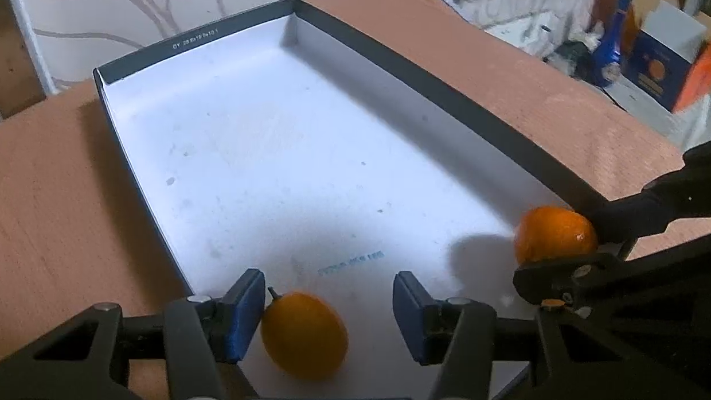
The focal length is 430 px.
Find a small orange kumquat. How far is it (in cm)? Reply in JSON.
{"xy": [305, 334], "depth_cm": 14.0}
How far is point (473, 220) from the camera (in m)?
0.222
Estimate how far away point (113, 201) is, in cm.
23.8
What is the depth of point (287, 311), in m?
0.144
